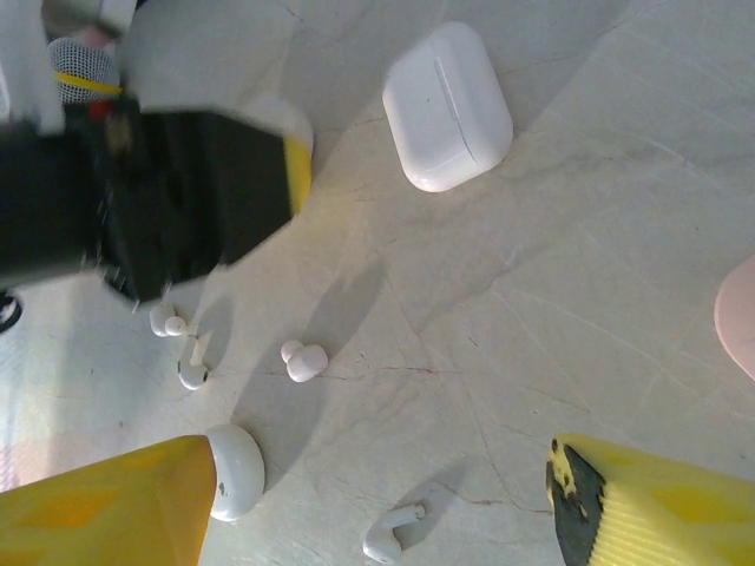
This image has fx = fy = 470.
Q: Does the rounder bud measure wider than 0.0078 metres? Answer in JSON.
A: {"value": true}
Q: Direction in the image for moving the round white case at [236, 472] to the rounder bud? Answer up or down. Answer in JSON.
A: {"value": "up"}
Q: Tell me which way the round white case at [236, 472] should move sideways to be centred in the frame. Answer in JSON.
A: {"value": "right"}
